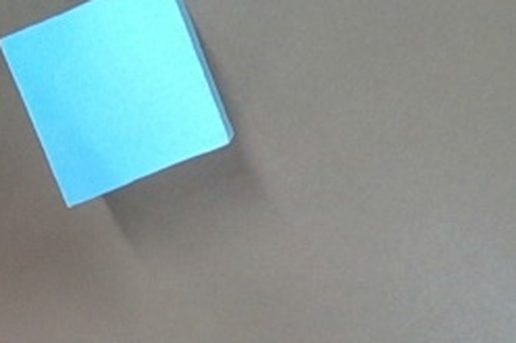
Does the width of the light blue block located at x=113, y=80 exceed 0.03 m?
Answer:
Yes
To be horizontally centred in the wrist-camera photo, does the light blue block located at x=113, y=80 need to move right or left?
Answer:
Right
